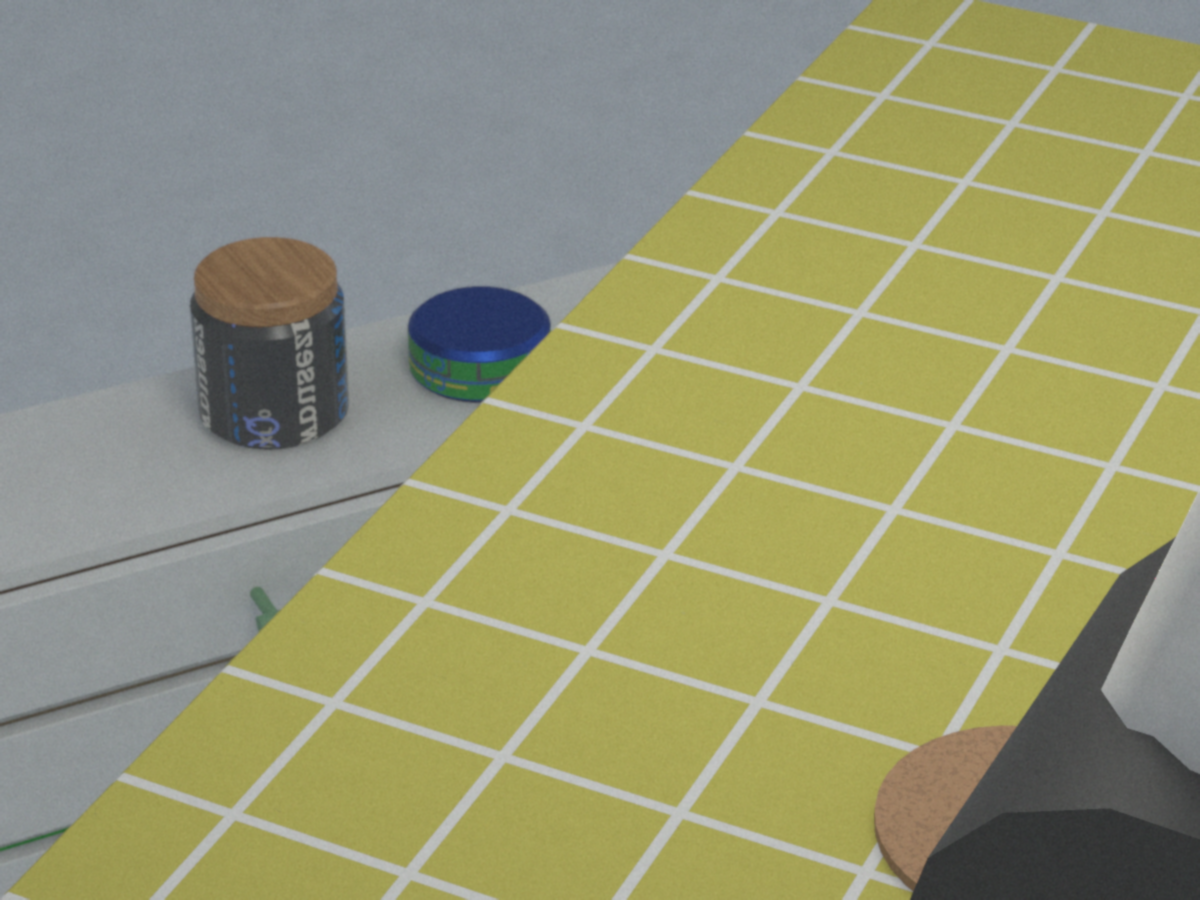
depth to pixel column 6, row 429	65.9 inches
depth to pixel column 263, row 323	63.4 inches
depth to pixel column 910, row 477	39.0 inches
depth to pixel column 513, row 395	40.7 inches
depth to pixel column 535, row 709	34.8 inches
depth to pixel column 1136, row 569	26.7 inches
